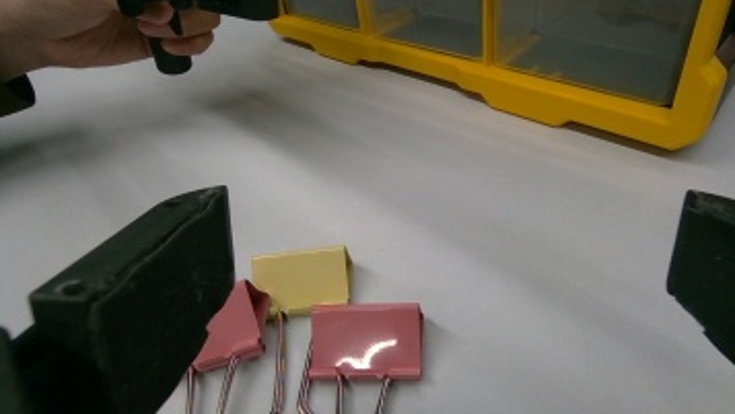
Suppose two grippers wait at opposite side edges of the image. Which one, right or left, has the shorter reach to the organizer at (587, 95)?
a. right b. left
-> a. right
If the goal is to get the organizer at (587, 95) nearer the photo's vertical midline, should I tap its left or right side?
a. left b. right
-> b. right
